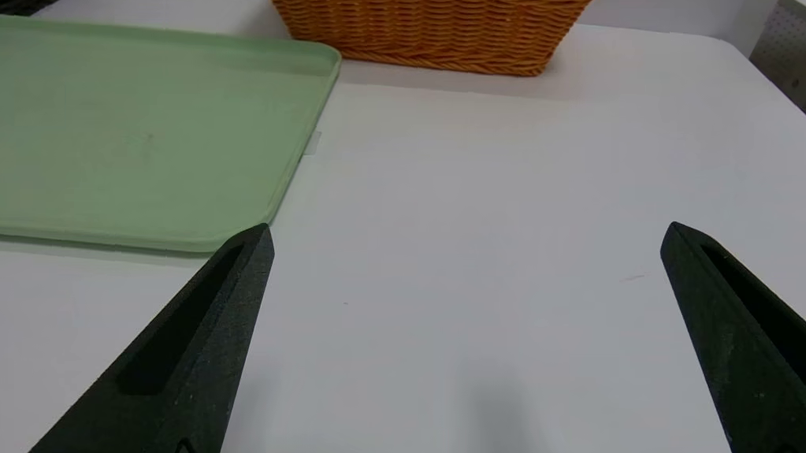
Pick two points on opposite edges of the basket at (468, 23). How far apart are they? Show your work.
Real span ≈ 23.4 cm
Opposite edges: (287, 25), (570, 25)
Apparent span = 570 − 287 = 283 px
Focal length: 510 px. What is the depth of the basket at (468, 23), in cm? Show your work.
Distance = focal length × real span ÷ apparent span = 510 × 23.4 ÷ 283 = 42.2 cm
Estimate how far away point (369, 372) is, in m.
0.218
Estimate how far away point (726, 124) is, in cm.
41.0
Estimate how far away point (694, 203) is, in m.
0.325
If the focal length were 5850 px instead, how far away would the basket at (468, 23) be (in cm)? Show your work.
Distance = focal length × real span ÷ apparent span = 5850 × 23.4 ÷ 283 = 483.7 cm
